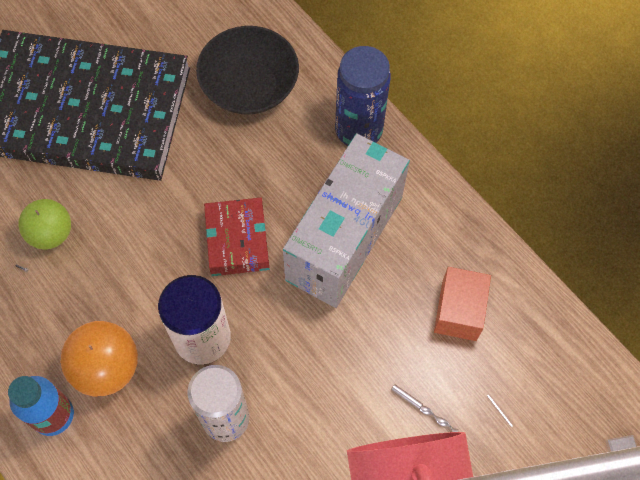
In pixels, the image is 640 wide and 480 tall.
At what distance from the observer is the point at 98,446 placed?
1005 millimetres

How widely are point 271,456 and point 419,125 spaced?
41.81 inches

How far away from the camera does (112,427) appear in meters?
1.013

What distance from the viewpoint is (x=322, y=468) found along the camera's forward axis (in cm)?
99.7

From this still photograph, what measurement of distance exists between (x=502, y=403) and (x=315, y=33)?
21.44 inches

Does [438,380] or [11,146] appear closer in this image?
[438,380]

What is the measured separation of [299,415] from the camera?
1.020m

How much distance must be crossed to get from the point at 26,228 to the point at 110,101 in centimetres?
20.1

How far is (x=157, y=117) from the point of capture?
1.138 m

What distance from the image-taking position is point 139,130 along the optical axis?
3.708ft

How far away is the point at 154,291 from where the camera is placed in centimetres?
107.6

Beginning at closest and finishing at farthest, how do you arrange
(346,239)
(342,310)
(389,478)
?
1. (389,478)
2. (346,239)
3. (342,310)

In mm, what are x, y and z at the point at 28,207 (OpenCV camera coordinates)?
(-340, -38, 1062)

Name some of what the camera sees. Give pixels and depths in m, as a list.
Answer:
- bowl (247,69): 1.194 m

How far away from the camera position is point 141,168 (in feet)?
3.644

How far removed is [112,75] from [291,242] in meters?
0.359

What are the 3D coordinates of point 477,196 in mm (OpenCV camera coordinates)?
(195, -54, 1128)
